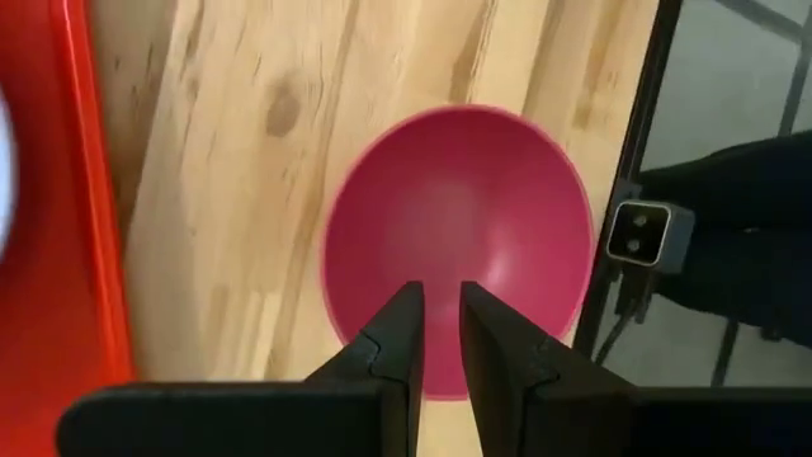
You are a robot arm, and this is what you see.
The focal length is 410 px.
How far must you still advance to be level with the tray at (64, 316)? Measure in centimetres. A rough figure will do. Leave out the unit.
9
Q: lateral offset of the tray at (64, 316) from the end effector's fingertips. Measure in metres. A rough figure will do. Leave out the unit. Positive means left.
+0.19
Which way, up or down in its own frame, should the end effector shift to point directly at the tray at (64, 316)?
down
